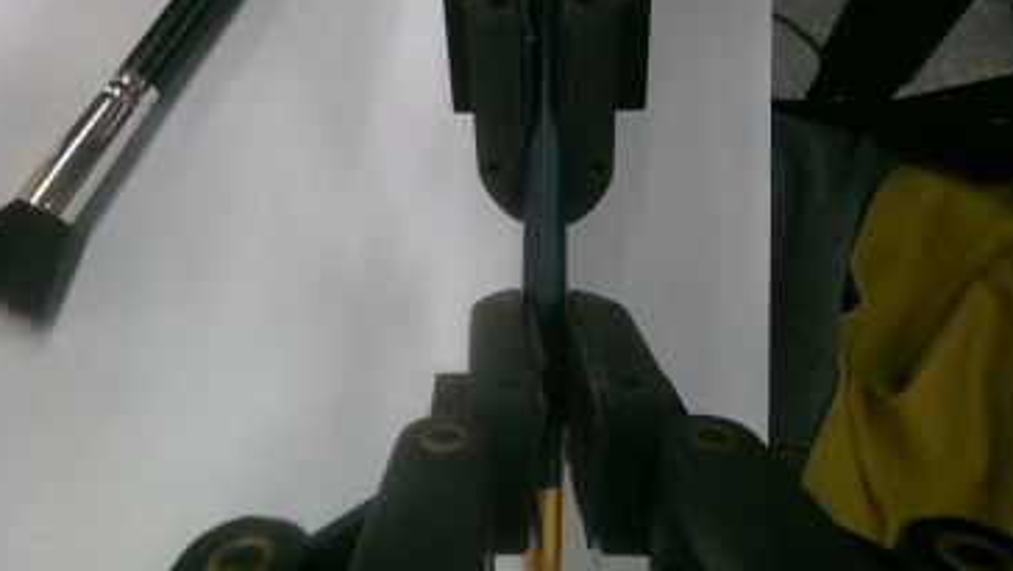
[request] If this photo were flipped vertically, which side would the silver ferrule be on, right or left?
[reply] Left.
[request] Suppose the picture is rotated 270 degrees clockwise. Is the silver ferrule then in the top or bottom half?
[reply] Bottom.
